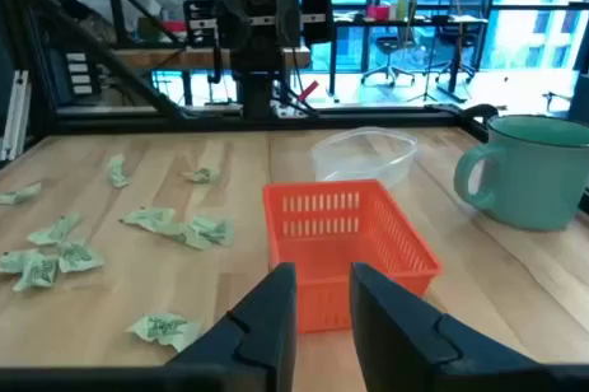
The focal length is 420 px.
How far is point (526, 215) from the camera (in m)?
0.419
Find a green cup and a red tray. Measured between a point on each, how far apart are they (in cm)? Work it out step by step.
Green cup: at (534, 169), depth ≈ 39.6 cm
Red tray: at (346, 236), depth ≈ 41.0 cm
Offset across the image ≈ 19.1 cm
Depth offset = 41.0 - 39.6 = 1.4 cm
Total distance = sqrt(offset across the image^2 + depth offset^2) = sqrt(19.1^2 + 1.4^2) = 19.2 cm
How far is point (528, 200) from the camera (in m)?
0.411
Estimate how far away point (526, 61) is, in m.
4.512
